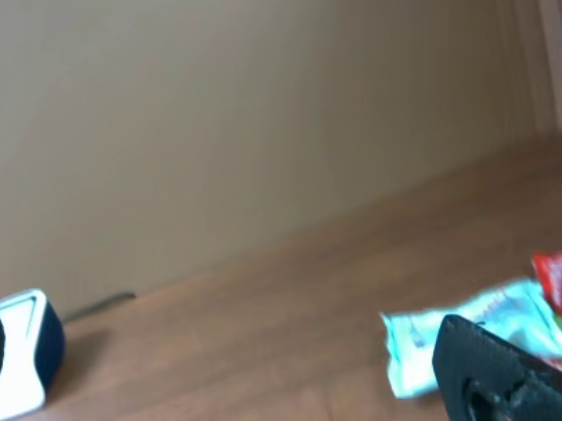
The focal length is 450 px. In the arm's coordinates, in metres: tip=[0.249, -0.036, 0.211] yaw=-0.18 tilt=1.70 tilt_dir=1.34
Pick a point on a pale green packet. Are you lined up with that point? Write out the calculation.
Pale green packet: at (510, 310)
Going straight down, the gripper lands: below the image
Gap right in the image ≈ 0.149 m
Gap up in the image ≈ 0.199 m
Image right, in the arm's axes = (cos(yaw), sin(yaw)) = (cos(-0.18), sin(-0.18)) = (0.984, -0.179)
Image up, in the arm's axes = (-sin(yaw), cos(yaw)) = (0.179, 0.984)
Move = gap right * image right + gap up * image up = 0.149 * (0.984, -0.179) + 0.199 * (0.179, 0.984) = (0.182, 0.169) m
New position = tip + move = (0.249, -0.036) + (0.182, 0.169) = (0.431, 0.133) m
Length of the move = sqrt(0.182^2 + 0.169^2) = 0.248 m
Lined up (within 0.02 m)? 0.248 >= 0.02, so no
